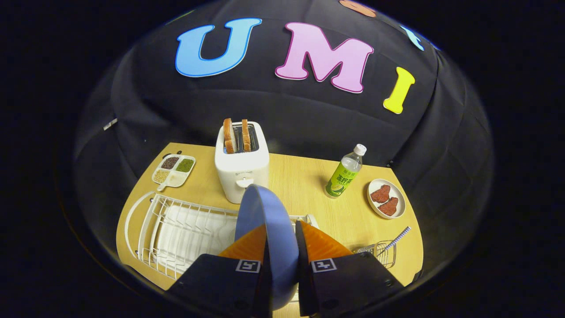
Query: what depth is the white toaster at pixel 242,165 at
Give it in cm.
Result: 28.1 centimetres, roughly.
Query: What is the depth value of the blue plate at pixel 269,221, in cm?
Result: 10.9 centimetres or so.
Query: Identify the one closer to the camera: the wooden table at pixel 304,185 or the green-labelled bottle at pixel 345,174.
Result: Looks like the green-labelled bottle.
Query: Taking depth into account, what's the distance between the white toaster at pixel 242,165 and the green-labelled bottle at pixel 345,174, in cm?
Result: ~26.4 centimetres
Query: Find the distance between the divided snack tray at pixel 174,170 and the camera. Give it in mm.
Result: Estimated at 389 millimetres.
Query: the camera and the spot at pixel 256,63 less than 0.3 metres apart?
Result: no
